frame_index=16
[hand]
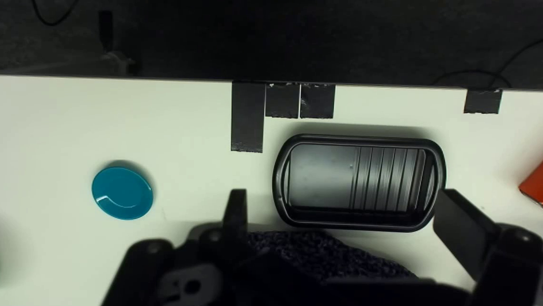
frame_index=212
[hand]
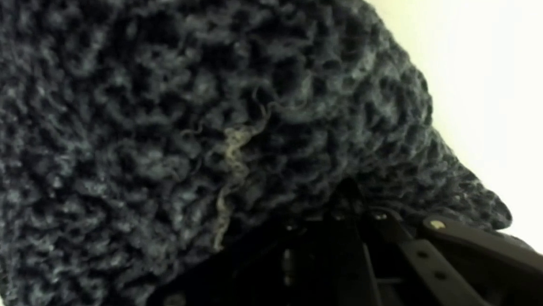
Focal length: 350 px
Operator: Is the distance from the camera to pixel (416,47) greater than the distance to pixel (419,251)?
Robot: Yes.
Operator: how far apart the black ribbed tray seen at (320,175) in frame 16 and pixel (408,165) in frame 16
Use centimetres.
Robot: Roughly 13.6 centimetres in a straight line.
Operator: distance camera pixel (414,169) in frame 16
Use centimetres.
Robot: Around 54.1 centimetres.
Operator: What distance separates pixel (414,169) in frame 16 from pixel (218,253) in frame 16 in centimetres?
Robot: Close to 49.6 centimetres.
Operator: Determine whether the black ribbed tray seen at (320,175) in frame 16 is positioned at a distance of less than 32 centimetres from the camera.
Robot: No.
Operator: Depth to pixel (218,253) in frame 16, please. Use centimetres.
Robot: 10.6 centimetres.
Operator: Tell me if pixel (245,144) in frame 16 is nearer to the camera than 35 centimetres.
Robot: No.
